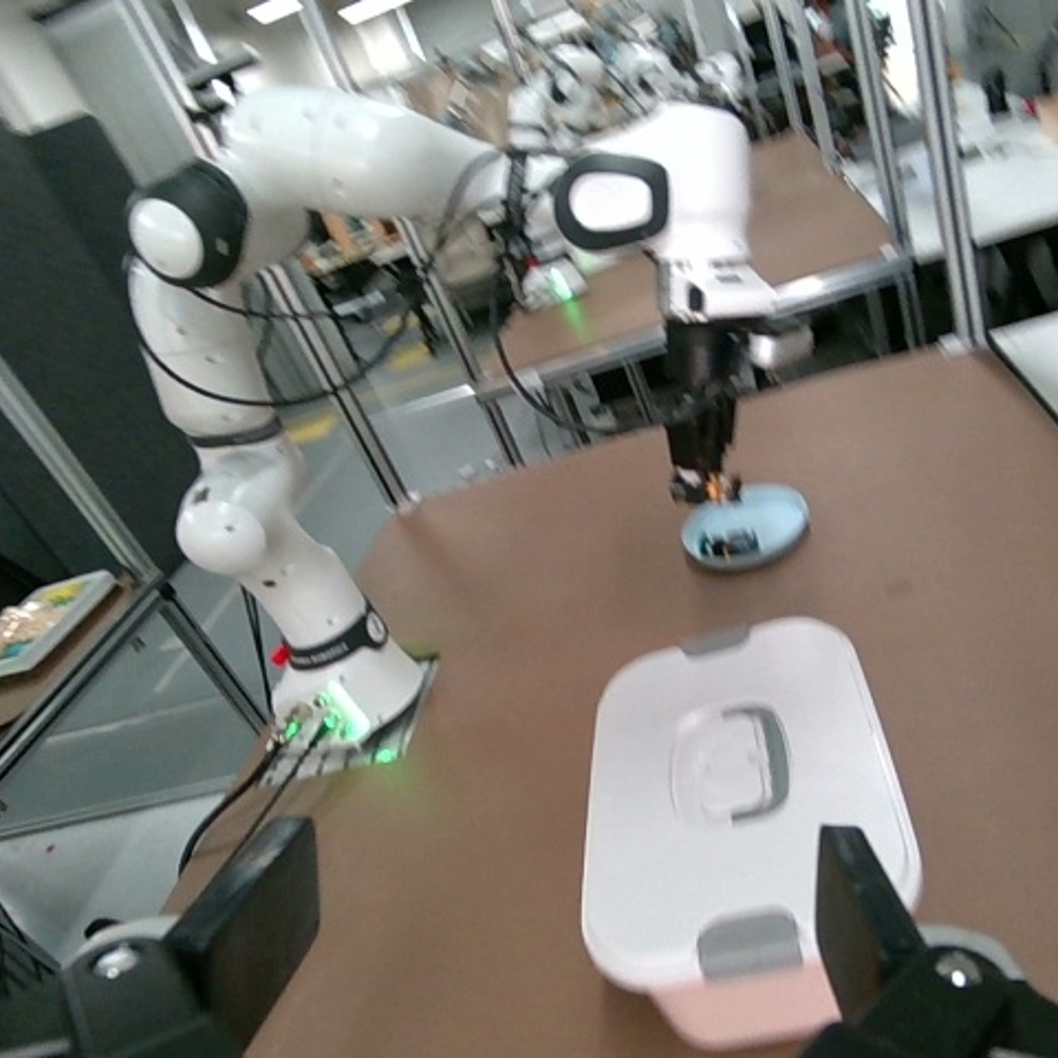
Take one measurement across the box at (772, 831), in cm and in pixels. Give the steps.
Real size ~ 23.4 cm
Edge pixels: (585, 885), (899, 796)
Apparent size = sqrt((899 - 585)**2 + (885 - 796)**2) = 326 px
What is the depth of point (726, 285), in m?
0.78
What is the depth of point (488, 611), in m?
1.33
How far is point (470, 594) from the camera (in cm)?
139.5
